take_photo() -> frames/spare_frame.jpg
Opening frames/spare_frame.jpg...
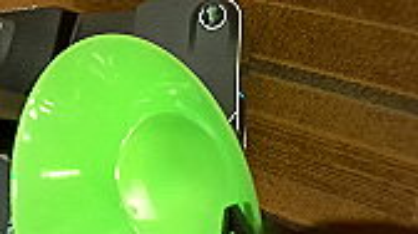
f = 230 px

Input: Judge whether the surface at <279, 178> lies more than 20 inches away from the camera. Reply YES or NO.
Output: YES.
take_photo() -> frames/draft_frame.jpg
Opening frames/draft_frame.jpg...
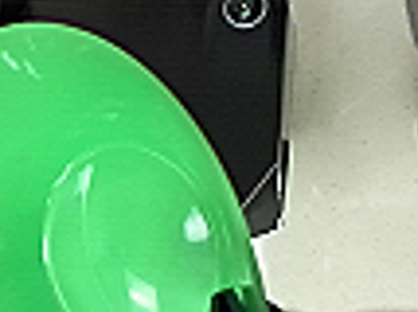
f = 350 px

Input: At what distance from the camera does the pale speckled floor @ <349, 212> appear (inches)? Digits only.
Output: 27.0
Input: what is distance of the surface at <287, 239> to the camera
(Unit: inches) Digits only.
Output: 27.3
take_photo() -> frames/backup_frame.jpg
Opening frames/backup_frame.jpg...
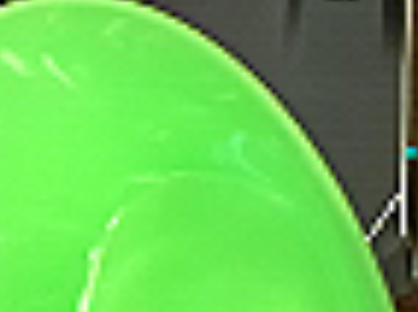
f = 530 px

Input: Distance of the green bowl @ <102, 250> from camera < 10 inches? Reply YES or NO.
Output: YES.
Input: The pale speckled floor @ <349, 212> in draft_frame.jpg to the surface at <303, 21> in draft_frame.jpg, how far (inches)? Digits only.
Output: 15.2
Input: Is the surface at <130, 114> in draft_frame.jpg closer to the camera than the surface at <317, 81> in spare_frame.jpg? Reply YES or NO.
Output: YES.
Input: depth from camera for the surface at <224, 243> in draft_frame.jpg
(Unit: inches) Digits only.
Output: 5.1
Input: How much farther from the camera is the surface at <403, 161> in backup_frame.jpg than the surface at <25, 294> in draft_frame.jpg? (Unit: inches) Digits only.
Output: 8.4
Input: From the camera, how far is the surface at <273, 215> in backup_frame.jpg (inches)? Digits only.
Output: 6.3
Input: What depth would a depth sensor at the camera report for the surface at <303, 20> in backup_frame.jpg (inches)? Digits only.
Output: 17.5
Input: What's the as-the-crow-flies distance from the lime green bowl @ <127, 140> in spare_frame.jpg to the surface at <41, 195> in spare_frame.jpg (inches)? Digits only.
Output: 2.9
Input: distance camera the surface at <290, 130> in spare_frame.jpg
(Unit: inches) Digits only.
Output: 26.4
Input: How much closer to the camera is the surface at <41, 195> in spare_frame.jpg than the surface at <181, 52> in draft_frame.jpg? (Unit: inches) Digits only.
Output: 10.9
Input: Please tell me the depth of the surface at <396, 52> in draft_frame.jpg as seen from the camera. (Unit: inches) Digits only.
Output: 27.2
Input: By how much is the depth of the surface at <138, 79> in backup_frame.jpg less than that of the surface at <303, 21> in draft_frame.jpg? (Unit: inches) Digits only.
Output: 21.6
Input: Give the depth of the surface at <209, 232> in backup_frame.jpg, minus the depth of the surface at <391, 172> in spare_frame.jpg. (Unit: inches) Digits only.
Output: -17.6
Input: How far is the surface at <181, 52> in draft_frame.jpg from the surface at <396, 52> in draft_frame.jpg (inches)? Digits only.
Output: 18.3
